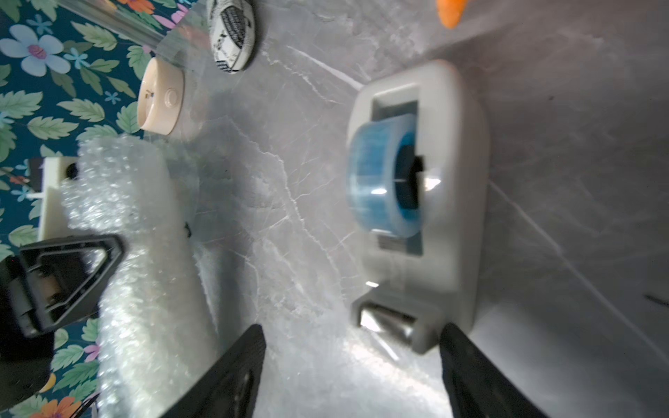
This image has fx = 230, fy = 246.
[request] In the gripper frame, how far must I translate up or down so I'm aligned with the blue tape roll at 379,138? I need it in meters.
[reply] 0.069 meters up
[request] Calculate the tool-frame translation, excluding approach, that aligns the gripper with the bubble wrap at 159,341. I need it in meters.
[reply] 0.145 meters to the left, 0.082 meters down
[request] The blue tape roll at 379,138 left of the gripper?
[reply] no
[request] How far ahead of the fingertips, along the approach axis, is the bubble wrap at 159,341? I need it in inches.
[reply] 2.1 inches
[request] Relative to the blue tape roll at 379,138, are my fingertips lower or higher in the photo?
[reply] lower
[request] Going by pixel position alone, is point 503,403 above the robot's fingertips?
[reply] no
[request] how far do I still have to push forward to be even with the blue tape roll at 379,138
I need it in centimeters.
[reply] 2.6 centimeters
